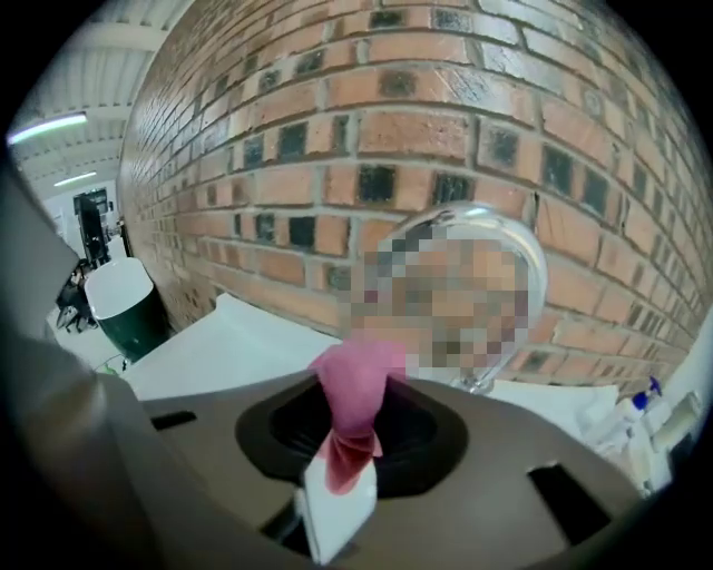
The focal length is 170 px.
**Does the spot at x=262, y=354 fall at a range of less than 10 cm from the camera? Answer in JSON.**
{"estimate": false}

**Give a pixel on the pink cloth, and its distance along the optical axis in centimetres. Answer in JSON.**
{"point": [354, 404], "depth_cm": 7.6}

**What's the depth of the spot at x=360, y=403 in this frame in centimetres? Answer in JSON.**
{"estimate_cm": 7.6}

